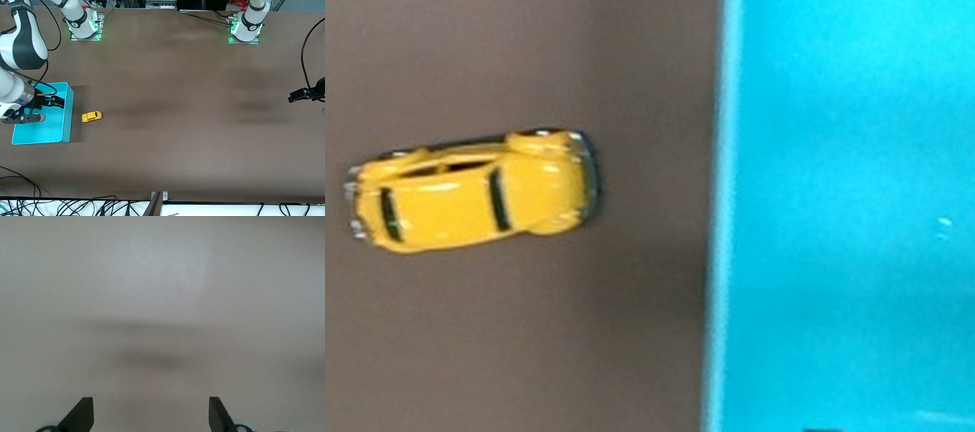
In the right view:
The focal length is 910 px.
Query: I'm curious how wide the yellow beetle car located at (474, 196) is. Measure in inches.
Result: 1.8 inches.
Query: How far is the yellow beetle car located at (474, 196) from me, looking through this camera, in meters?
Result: 0.396 meters.
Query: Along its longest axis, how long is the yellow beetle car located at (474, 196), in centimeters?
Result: 11.2 centimeters.
